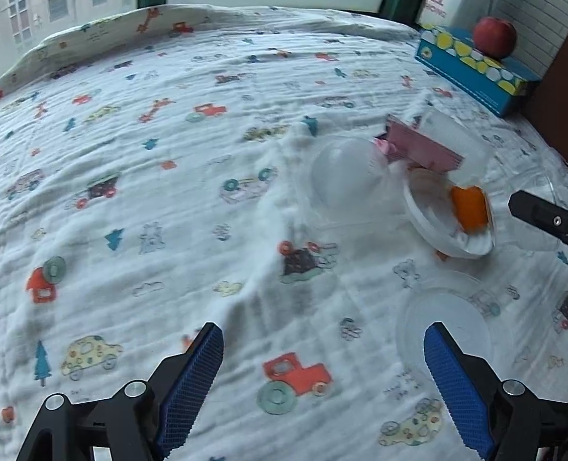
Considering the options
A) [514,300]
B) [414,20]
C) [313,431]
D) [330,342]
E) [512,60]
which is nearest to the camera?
[313,431]

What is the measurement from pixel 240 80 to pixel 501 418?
1.357 ft

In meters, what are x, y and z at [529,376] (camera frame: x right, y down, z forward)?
(0.187, 0.113, 0.163)

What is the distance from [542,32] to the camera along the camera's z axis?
26.08 inches

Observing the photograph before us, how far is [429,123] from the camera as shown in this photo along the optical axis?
28.0 cm

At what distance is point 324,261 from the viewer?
21.8 cm

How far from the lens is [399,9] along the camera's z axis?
0.635 m

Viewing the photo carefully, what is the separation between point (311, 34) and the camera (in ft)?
1.688

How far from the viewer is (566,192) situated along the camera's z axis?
12.43 inches

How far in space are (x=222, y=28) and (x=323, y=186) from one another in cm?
43.8

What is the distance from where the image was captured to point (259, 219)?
0.236 m

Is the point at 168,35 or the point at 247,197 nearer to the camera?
the point at 247,197

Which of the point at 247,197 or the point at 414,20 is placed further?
the point at 414,20

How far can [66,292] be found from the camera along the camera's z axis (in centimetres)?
18.4

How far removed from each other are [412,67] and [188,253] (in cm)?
51.6

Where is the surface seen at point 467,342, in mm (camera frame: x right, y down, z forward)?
(131, 81, 185)

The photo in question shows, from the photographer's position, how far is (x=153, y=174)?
0.257 m

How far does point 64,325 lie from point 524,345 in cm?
34.9

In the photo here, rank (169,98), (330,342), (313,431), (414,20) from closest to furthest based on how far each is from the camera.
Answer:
(313,431) < (330,342) < (169,98) < (414,20)

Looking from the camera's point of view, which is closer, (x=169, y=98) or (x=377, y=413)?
(x=377, y=413)

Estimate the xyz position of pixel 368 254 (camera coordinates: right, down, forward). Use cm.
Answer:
(6.4, 1.8, 22.6)

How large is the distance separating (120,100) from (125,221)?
20.4cm

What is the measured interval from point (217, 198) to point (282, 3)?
575 mm
